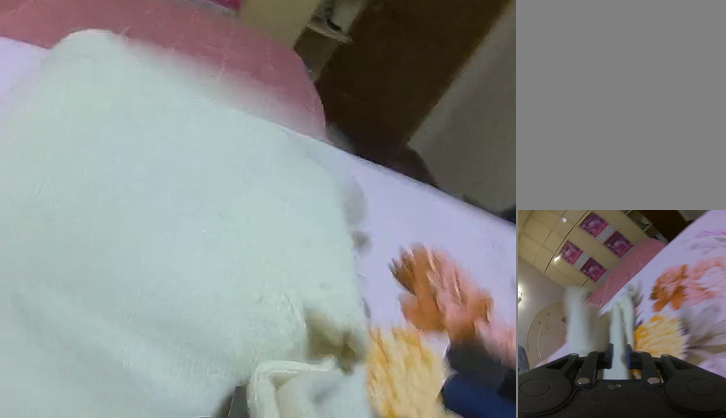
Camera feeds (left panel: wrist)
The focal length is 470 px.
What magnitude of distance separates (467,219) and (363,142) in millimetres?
2845

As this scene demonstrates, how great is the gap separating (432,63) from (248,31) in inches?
63.50

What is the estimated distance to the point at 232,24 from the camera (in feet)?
5.868

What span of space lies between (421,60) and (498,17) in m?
0.640

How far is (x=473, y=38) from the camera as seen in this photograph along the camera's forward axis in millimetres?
2749

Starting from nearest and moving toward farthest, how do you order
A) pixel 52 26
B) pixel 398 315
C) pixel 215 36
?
pixel 398 315 → pixel 52 26 → pixel 215 36

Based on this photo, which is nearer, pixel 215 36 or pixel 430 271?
pixel 430 271

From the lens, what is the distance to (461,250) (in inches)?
13.82

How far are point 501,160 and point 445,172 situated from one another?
430mm

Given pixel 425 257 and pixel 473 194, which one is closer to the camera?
pixel 425 257

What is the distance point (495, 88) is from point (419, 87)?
586mm

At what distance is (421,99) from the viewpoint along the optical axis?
119.22 inches

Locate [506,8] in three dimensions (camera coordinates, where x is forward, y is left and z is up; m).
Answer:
(2.540, -1.587, 1.395)

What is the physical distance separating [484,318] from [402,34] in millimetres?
2827

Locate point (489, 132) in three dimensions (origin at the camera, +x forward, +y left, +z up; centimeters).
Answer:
(247.2, -134.0, 50.2)

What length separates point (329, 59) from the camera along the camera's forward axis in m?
2.782

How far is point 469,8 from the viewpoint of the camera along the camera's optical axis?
8.587 feet

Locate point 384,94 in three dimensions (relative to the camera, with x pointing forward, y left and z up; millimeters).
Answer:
(2983, -834, 793)

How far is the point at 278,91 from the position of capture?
1372 millimetres

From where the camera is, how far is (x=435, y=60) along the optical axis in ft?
9.339

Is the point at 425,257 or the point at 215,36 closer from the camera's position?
the point at 425,257

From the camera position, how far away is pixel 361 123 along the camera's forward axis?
3088 mm

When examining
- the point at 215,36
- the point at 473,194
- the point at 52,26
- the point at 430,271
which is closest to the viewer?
the point at 430,271
